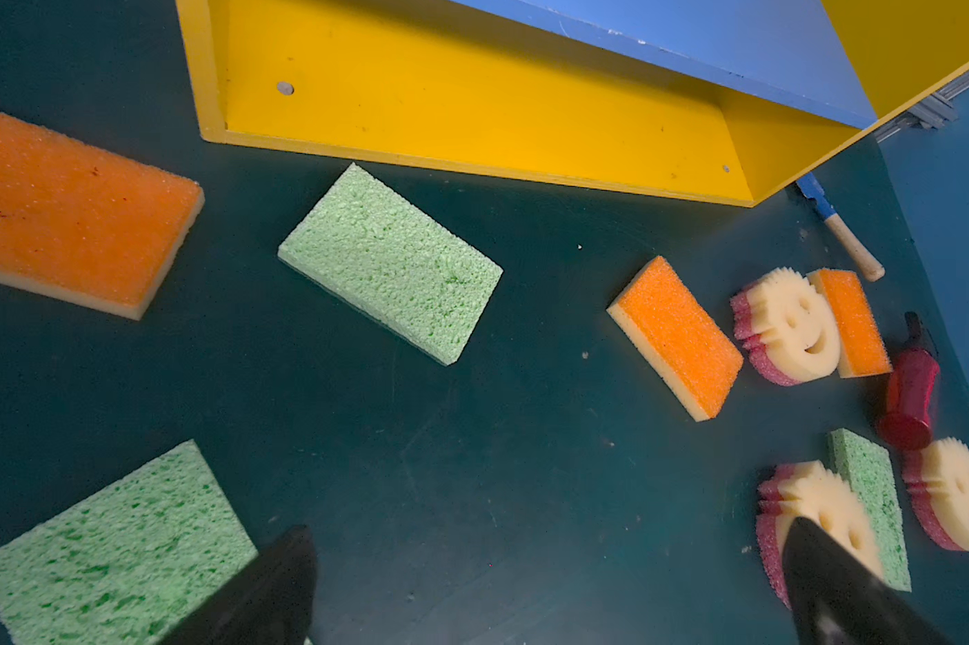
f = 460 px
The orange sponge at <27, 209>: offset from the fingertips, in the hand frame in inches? Left 9.1in, up 0.8in, forward 5.6in.
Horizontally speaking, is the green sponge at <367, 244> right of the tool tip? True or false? False.
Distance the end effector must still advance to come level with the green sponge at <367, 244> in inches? ~7.7in.
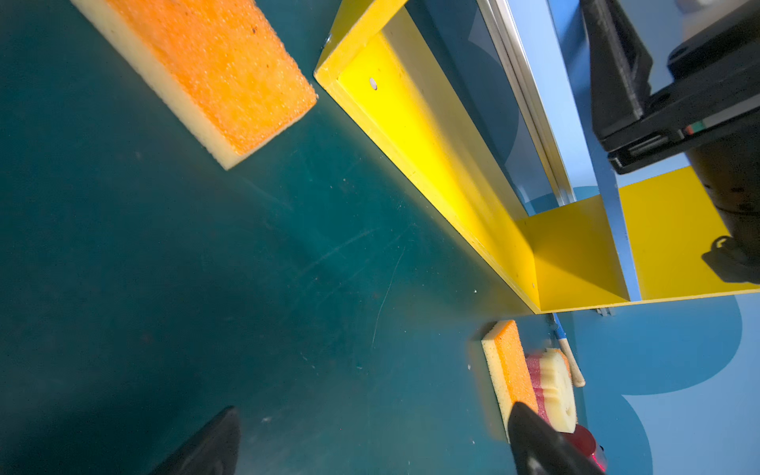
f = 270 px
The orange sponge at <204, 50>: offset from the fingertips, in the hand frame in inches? Left 2.8in, up 4.5in, forward 3.2in.
